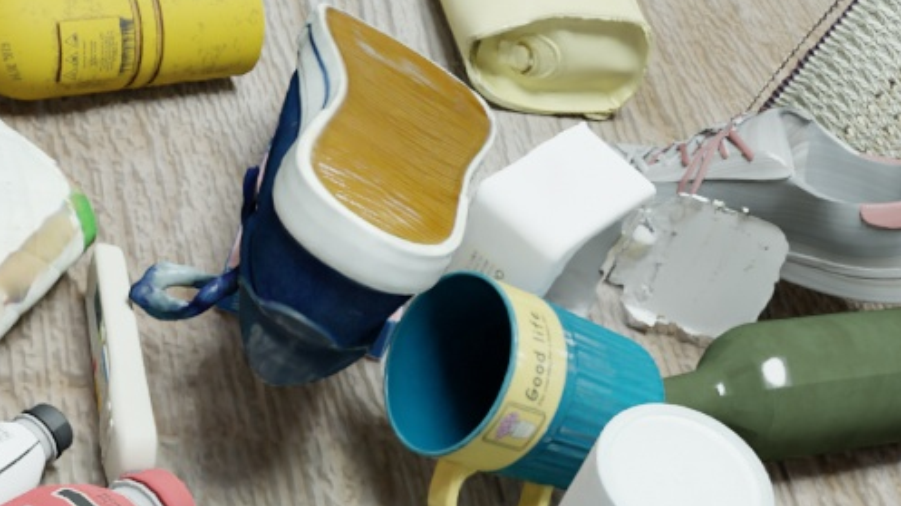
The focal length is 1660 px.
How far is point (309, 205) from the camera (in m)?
0.72
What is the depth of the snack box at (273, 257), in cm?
84.9
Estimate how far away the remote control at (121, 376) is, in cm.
73.6
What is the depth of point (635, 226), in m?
0.79
